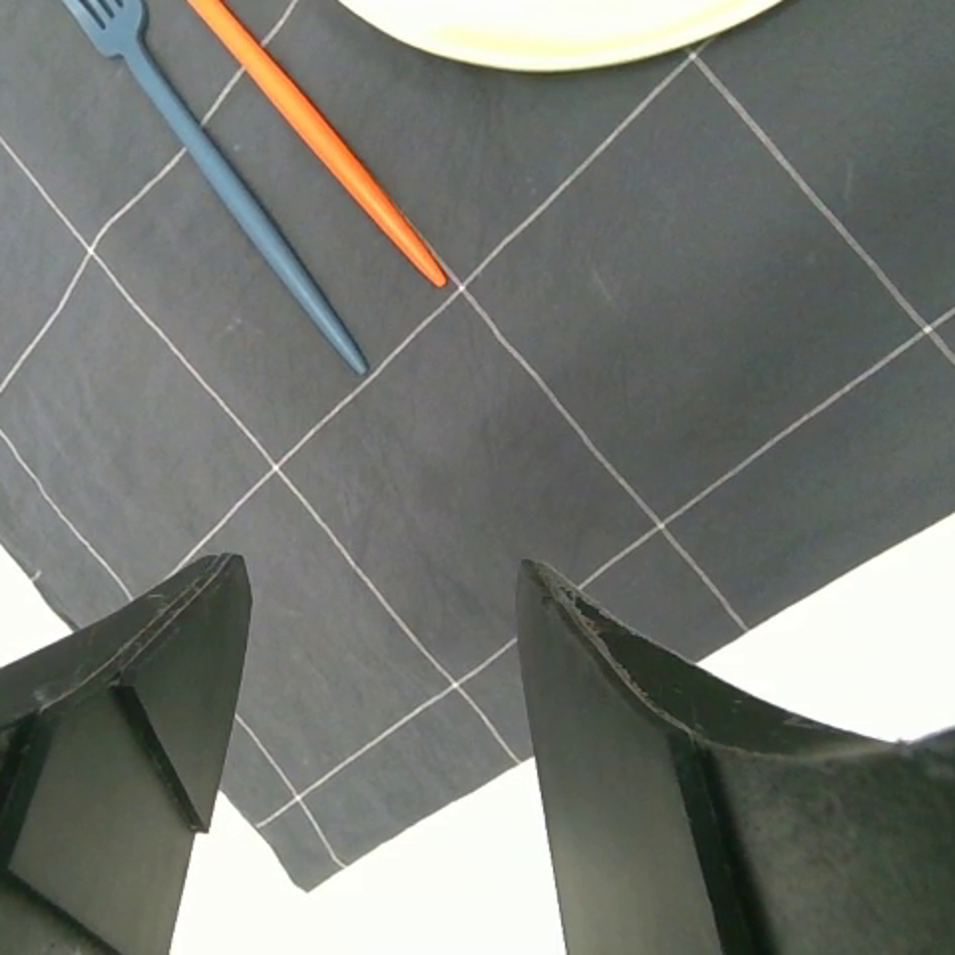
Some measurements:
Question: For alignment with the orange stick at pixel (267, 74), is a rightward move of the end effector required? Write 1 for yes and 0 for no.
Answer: 0

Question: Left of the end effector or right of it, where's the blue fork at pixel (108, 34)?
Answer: Left

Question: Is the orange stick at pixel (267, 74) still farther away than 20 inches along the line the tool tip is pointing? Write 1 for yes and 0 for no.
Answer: 0

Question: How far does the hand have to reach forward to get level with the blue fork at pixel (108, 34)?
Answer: 19.0 centimetres

